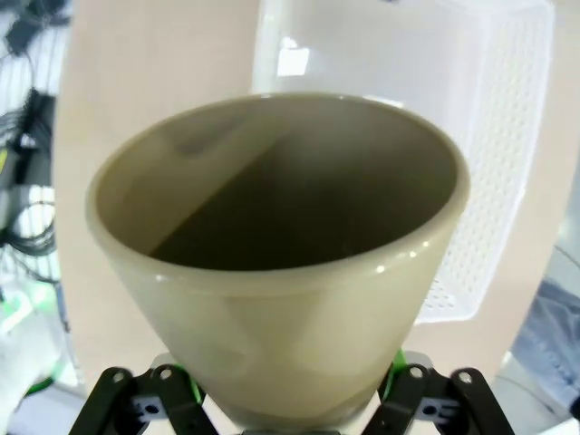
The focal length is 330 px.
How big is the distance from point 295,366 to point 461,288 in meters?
0.27

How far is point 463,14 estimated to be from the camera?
0.784ft

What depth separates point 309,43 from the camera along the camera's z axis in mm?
247

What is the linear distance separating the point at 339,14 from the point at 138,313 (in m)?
0.35

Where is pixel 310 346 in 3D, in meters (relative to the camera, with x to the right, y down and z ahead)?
(0.004, 0.022, 0.059)

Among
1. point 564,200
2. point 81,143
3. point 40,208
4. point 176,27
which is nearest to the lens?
point 176,27

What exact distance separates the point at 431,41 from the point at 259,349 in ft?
1.00

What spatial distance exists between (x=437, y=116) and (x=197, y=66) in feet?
0.72

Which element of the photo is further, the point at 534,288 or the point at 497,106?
the point at 534,288

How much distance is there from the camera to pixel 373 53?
0.25 m

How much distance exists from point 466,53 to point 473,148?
0.09 metres

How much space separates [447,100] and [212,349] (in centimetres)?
30.1

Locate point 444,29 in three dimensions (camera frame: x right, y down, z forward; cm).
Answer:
(14.4, -18.7, 24.5)

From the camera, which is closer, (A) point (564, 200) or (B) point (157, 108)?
(B) point (157, 108)

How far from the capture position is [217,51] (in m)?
0.24

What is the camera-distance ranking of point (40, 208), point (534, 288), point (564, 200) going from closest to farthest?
point (564, 200) < point (534, 288) < point (40, 208)

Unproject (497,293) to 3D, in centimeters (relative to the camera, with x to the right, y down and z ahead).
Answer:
(25.8, 8.0, 34.8)

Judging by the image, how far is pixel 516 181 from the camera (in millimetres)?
212

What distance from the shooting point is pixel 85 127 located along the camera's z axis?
254 mm

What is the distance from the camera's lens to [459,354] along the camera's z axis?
0.38m

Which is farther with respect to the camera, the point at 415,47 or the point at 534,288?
the point at 534,288

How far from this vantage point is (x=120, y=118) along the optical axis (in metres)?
0.26

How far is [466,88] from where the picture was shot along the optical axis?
0.871 ft
